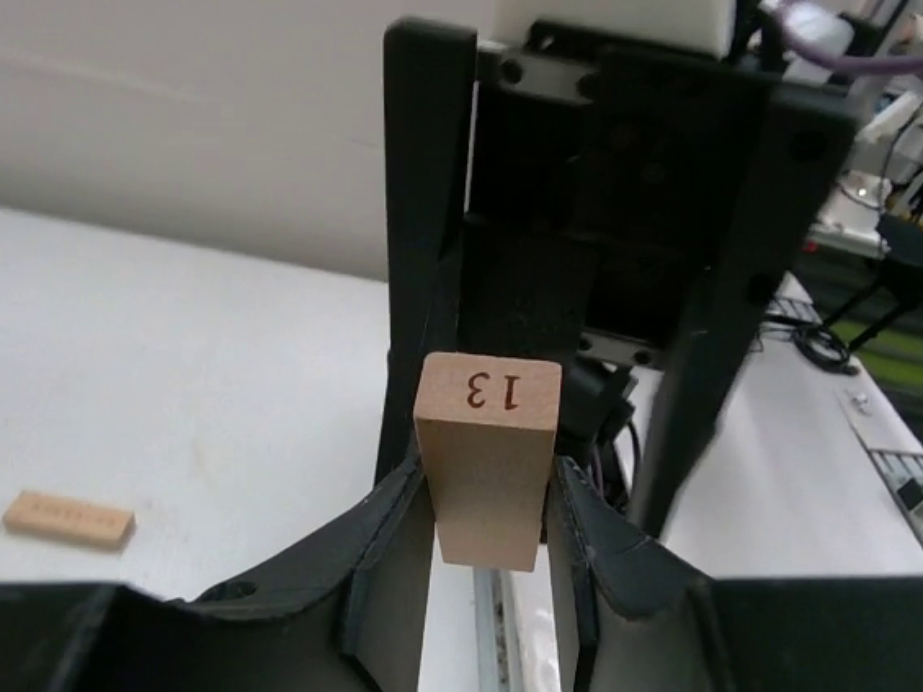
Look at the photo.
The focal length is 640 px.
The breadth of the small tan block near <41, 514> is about 1.1in.
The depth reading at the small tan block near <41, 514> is 17.1in.
